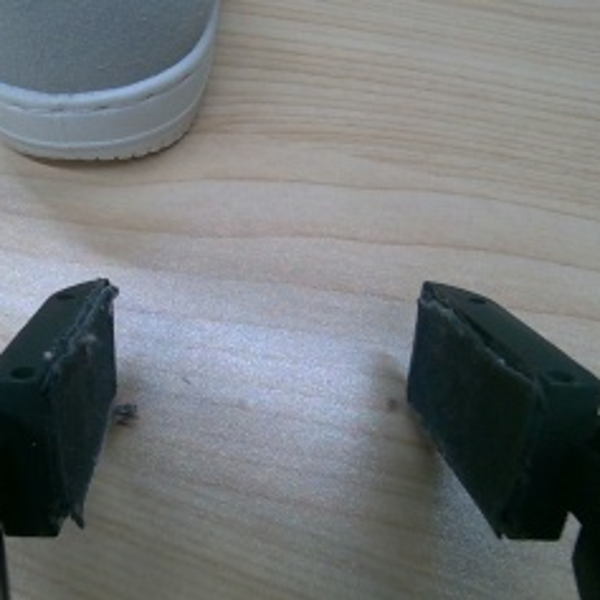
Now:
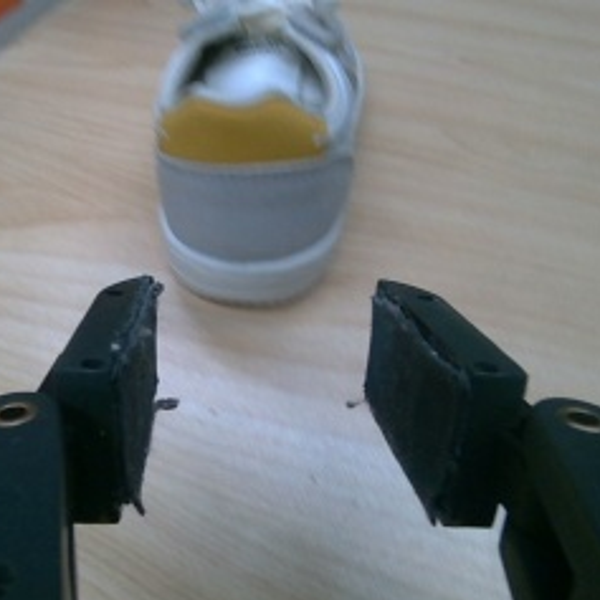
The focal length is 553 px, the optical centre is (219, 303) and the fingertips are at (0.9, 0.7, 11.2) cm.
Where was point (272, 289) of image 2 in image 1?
[125, 138]
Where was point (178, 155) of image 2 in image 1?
out of view
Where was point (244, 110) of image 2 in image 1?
out of view
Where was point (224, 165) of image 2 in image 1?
out of view
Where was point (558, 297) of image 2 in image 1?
[493, 127]
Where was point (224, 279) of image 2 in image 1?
[58, 130]
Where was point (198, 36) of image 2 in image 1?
out of view
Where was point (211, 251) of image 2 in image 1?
[37, 91]
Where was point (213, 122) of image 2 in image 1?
out of view
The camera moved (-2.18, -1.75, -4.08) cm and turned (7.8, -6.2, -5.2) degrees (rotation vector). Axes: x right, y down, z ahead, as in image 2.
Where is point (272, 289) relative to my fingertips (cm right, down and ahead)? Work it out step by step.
Same point in image 1: (125, 138)
Lens distortion: small
Corrected for the turn = (125, 138) rotated by (-7.8, 6.2, 5.2) degrees = (199, 214)
Disparity in y = 214 - 289 = -75 px
Pixels from centre = 214 - 303 = -89 px
Depth = (focal length * move down - pixels from centre * move ahead) / disparity = (553 * (-1.75) - (-89) * (-4.08)) / (-75) = (-967.75 - 363.12) / (-75) = -1330.87 / (-75) = 17.7 cm
Right of the camera = (x - centre x) * depth / focal length = (272 - 219) * 17.7 / 553 = 1.7 cm
Down from the camera = (y - centre y) * depth / focal length = (289 - 303) * 17.7 / 553 = -0.4 cm
From the fingertips = (right, down, depth) - fingertips = (1.7, -0.4, 17.7) - (0.9, 0.7, 11.2) = (0.8, -1.1, 6.5) cm
Would the fingertips close on that exact spot? no
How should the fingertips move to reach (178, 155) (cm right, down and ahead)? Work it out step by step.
Same point in image 1: out of view, so can't triangulate
Depth: about 14.6 cm
Right of the camera = (x - centre x) * depth / focal length = (178 - 219) * 14.6 / 553 = -1.1 cm
Down from the camera = (y - centre y) * depth / focal length = (155 - 303) * 14.6 / 553 = -3.9 cm
From the fingertips = (right, down, depth) - fingertips = (-1.1, -3.9, 14.6) - (0.9, 0.7, 11.2) = (-2.0, -4.6, 3.4) cm
Would the fingertips close on that exact spot? no
